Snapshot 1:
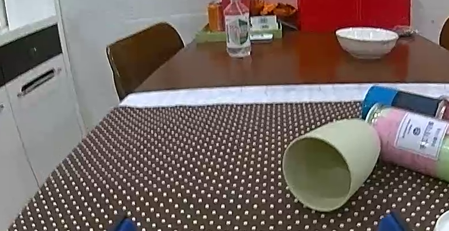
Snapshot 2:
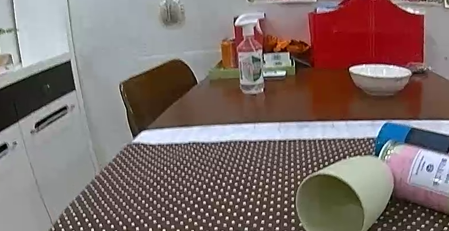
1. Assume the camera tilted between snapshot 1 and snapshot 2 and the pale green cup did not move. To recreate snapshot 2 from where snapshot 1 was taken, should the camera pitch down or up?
up
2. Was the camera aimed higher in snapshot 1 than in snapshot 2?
no
